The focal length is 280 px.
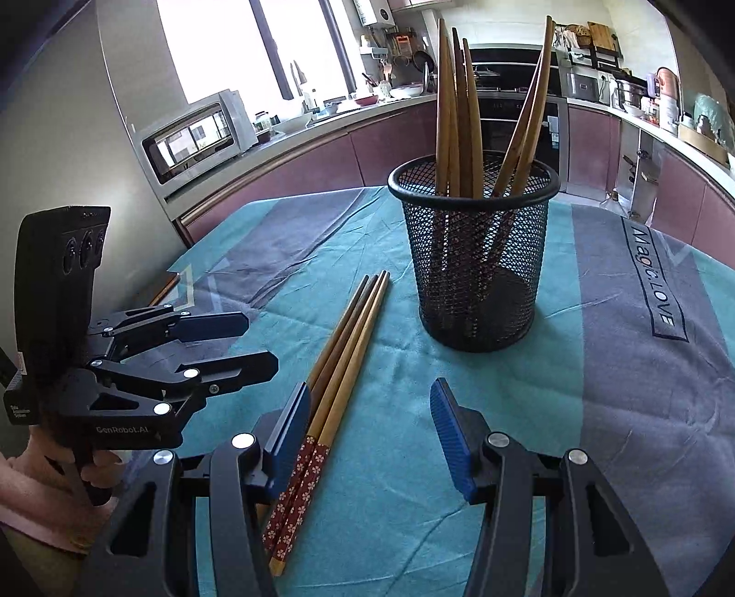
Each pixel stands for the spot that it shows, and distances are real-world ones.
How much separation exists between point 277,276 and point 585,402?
276 mm

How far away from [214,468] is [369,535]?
0.084 meters

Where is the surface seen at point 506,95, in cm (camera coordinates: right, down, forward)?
(99.2, -160.7, 137.4)

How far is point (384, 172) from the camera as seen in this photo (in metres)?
1.169

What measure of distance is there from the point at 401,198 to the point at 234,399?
0.166 meters

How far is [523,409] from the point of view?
0.127 metres

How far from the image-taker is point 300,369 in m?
0.183

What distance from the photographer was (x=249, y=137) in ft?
2.456

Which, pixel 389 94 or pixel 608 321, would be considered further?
pixel 389 94

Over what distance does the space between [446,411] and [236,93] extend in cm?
107.9

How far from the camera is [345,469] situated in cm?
13.0

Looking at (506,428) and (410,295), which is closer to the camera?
(506,428)

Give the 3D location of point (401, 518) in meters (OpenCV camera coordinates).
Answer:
(0.015, 0.092, 0.106)

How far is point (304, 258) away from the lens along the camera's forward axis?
0.284 m

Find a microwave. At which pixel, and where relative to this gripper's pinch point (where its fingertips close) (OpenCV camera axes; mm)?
(193,132), offset (-545, -611, 475)

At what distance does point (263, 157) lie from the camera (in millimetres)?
656

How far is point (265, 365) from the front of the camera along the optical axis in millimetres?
140

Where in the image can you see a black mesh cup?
(475, 248)

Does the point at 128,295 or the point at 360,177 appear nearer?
the point at 128,295
